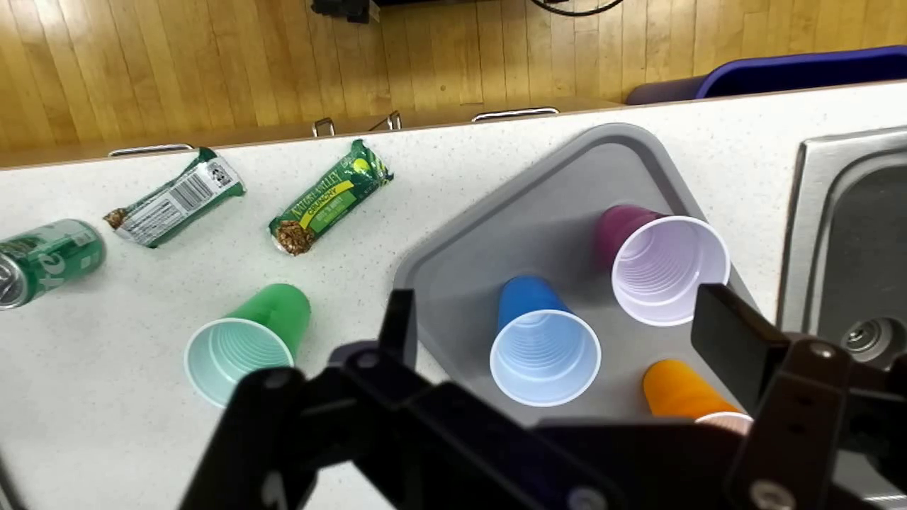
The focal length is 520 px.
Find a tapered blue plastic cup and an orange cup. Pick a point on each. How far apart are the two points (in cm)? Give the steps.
Tapered blue plastic cup: pixel (546, 349), depth ≈ 50.0 cm
Orange cup: pixel (682, 395), depth ≈ 49.6 cm
Offset in the image plane ≈ 13.6 cm
Depth offset = 50.0 − 49.6 = 0.4 cm
Straight-line distance = √(offset in the image plane² + depth offset²) = √(13.6² + 0.4²) = 13.6 cm
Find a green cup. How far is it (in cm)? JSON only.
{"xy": [246, 342], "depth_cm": 51.3}
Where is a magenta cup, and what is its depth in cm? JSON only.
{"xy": [662, 252], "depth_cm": 49.3}
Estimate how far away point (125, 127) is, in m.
1.326
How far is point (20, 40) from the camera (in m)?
1.257
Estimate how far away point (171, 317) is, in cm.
55.2
